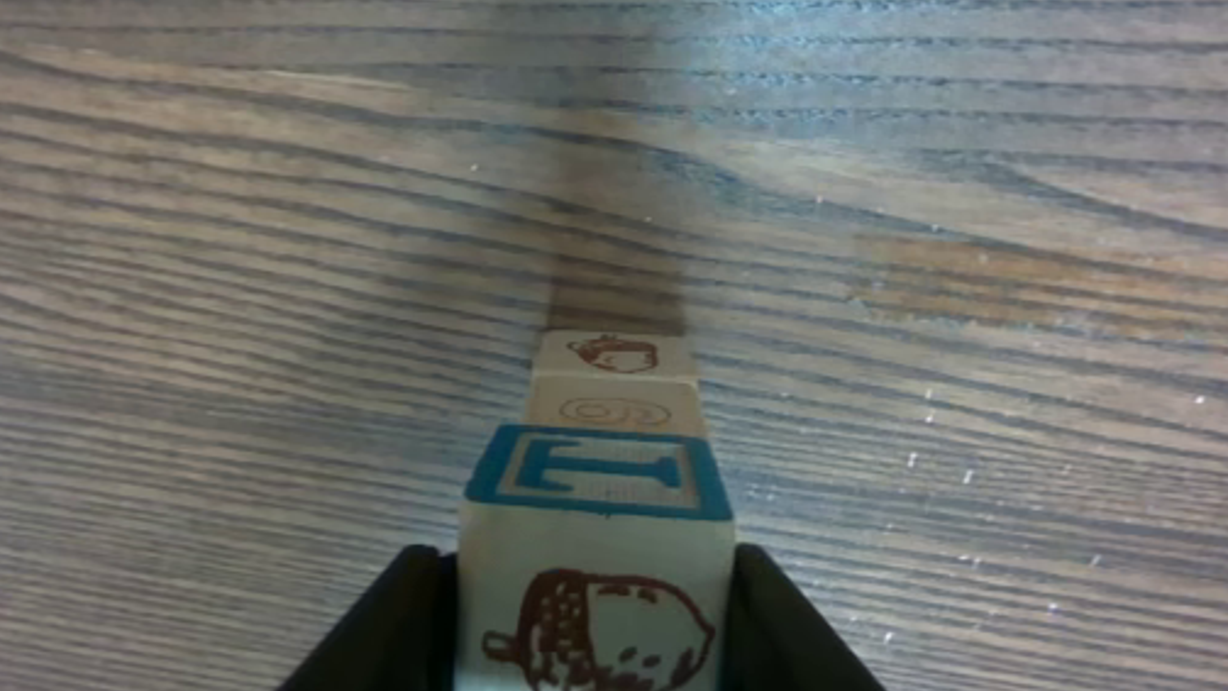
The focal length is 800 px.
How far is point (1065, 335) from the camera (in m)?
0.166
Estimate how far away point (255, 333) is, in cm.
17.9
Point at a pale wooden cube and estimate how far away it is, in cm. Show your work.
Location: (594, 557)
Opposite edges: (459, 582), (724, 605)
Span in the image = √((724 − 459)² + (605 − 582)²) = 266 px
Physical span ≈ 2.8 cm
Depth = focal length × physical span ÷ span in the image = 800 × 2.8 ÷ 266 = 8.4 cm
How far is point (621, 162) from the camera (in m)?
0.165
